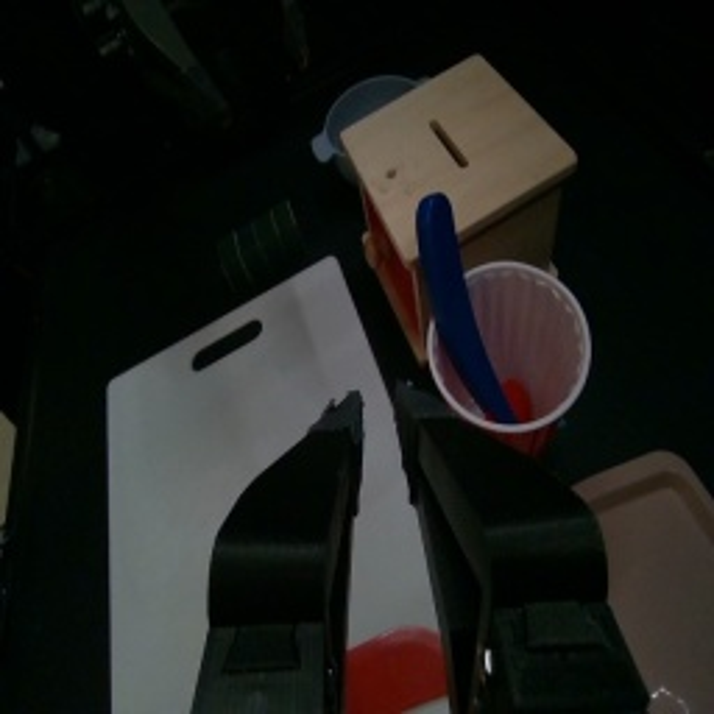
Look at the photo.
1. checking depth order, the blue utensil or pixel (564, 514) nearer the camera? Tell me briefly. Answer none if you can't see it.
Pretty sure it's pixel (564, 514).
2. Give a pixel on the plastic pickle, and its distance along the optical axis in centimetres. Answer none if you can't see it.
none
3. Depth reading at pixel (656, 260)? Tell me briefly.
I'd estimate 40.8 cm.
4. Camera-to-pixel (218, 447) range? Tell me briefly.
Its depth is about 41.4 cm.
